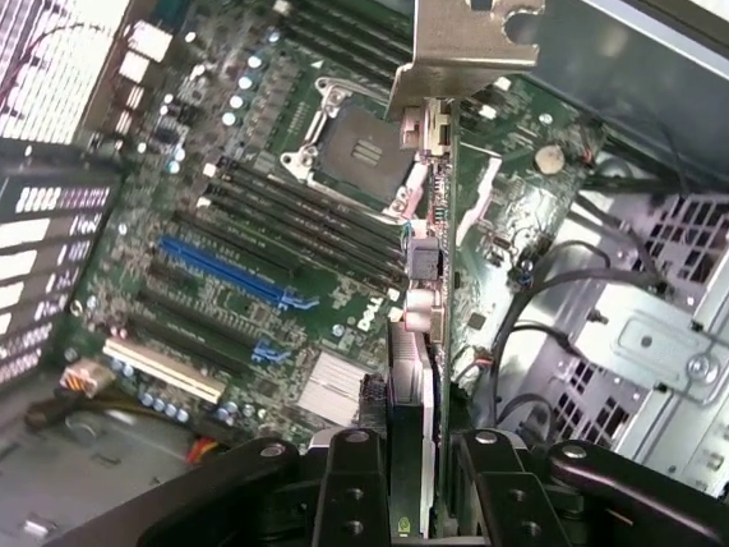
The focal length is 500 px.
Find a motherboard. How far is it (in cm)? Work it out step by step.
Location: (243, 288)
Endpoints: (246, 435), (408, 18)
Span in the image = √((408 - 246)² + (435 - 18)²) = 447 px
Physical span ≈ 31.1 cm
Depth = focal length × physical span / span in the image = 500 × 31.1 / 447 = 34.8 cm
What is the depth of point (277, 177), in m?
0.341
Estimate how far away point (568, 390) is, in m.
0.367
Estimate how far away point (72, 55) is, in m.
0.268
